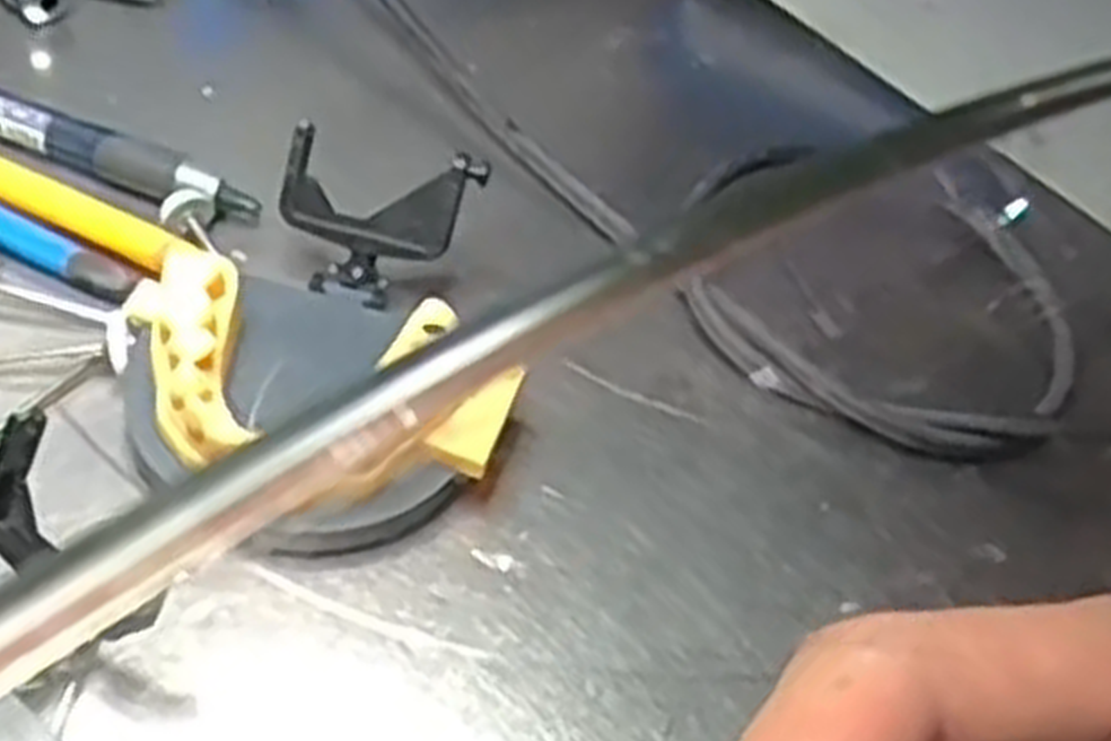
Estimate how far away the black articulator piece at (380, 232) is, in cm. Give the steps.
Edge pixels: (290, 143), (487, 183)
True span ≈ 4.4 cm
Span in pixels = √((487 − 290)² + (183 − 143)²) = 201 px
Focal length ≈ 1410 px
Depth = focal length × true span / span in pixels = 1410 × 4.4 / 201 = 30.9 cm
